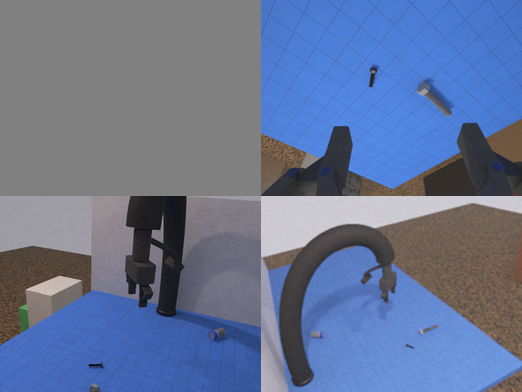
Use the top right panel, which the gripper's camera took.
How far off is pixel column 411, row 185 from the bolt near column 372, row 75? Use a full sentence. Taking depth into account, the bolt near column 372, row 75 and pixel column 411, row 185 are 244.3cm apart.
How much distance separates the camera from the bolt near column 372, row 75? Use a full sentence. The bolt near column 372, row 75 appears at a camera distance of 34.5cm.
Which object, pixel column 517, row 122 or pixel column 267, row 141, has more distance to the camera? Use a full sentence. Measured from the camera, the farther of pixel column 517, row 122 and pixel column 267, row 141 is pixel column 267, row 141.
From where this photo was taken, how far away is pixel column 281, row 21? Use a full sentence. From where the picture was taken, pixel column 281, row 21 is about 29.5cm away.
